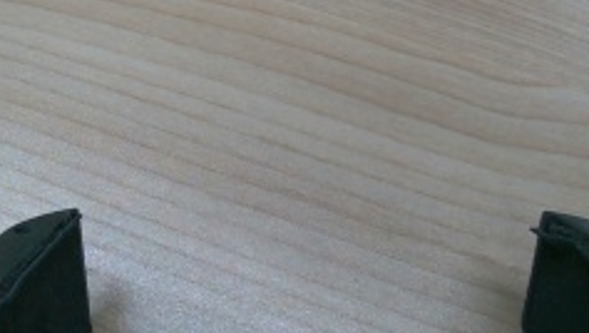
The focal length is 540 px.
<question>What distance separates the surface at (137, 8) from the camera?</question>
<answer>14.3 cm</answer>
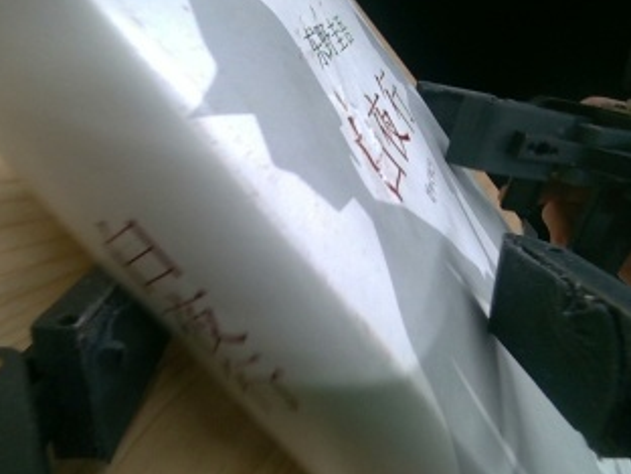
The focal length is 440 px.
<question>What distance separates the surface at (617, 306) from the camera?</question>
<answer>6.6 cm</answer>
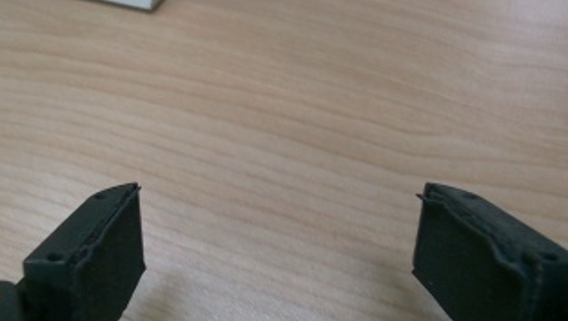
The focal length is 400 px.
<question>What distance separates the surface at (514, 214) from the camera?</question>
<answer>13.2 cm</answer>
